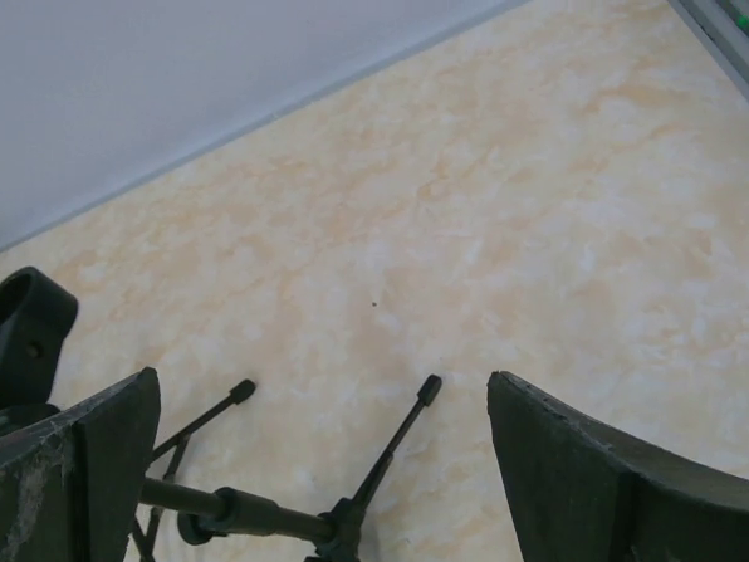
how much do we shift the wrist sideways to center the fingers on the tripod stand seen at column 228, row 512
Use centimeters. Best guess: 4.6 cm left.
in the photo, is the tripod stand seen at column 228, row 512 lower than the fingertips Yes.
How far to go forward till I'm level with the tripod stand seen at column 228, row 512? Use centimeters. 0.7 cm or so.
